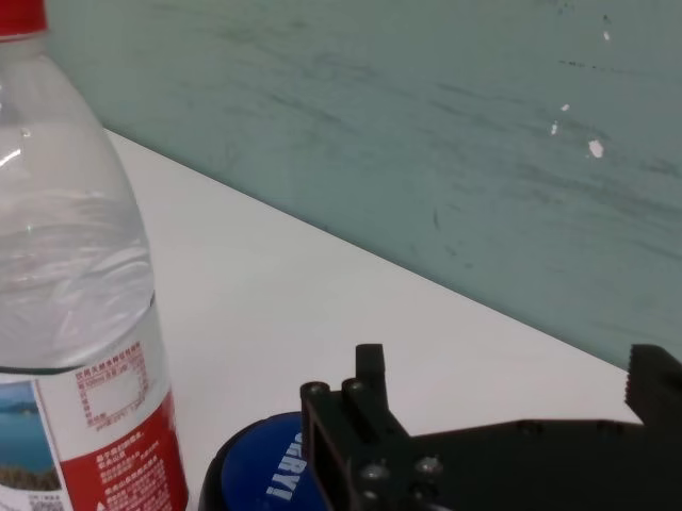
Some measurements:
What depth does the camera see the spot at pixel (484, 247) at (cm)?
around 43.3 cm
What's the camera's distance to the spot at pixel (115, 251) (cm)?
around 18.5 cm
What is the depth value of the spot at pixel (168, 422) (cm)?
around 22.5 cm
